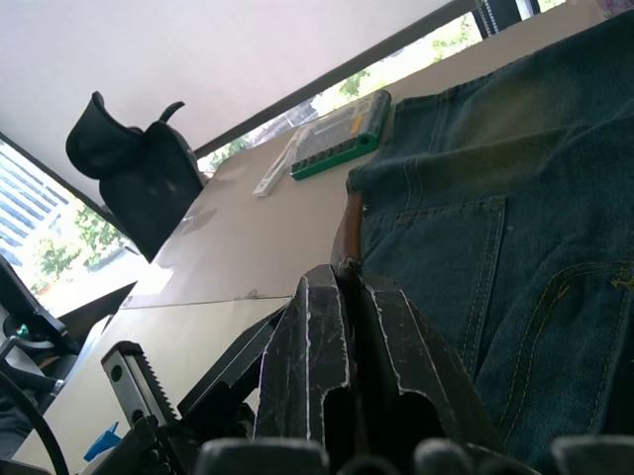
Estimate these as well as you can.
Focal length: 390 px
> What depth does the camera see the spot at (339, 339) at (centimeters)?
6.3 cm or so.
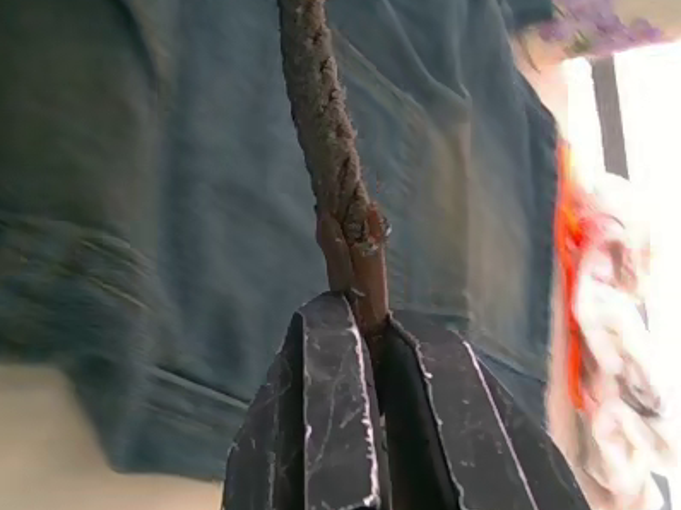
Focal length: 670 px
> What depth does the camera see the spot at (183, 326) at (centimeters)?
17.2 cm or so.
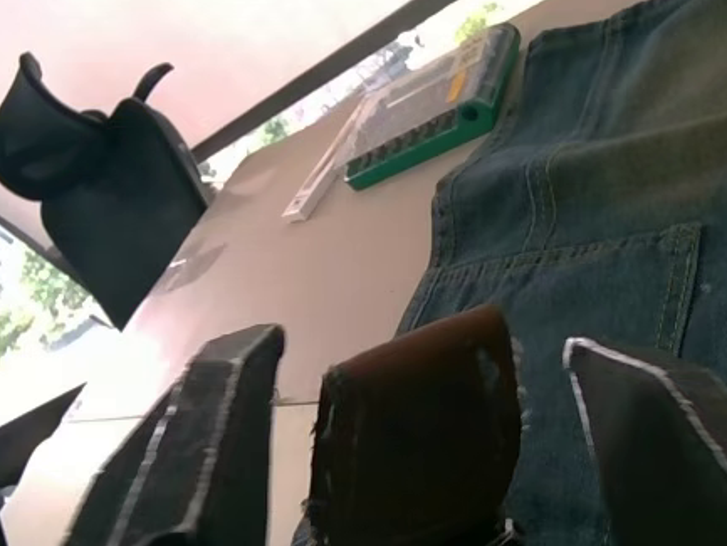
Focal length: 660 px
> What depth does the camera see the spot at (462, 264) at (centimeters)?
36.0 cm or so.
